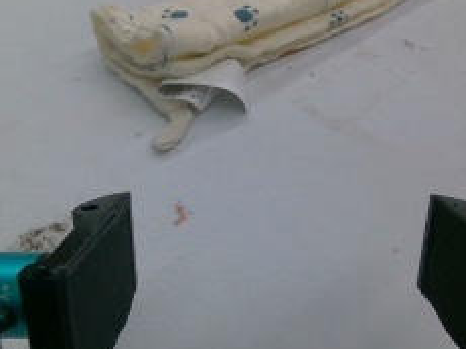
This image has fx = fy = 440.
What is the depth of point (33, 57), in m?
0.255
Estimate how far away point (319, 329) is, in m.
0.153
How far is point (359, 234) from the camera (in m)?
0.180
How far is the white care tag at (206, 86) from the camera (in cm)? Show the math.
Actual span ≈ 4.5 cm
Endpoints: (158, 90), (245, 83)
Apparent span = sqrt((245 - 158)^2 + (90 - 83)^2) = 87 px
Depth = focal length * actual span / apparent span = 440 * 4.5 / 87 = 22.8 cm
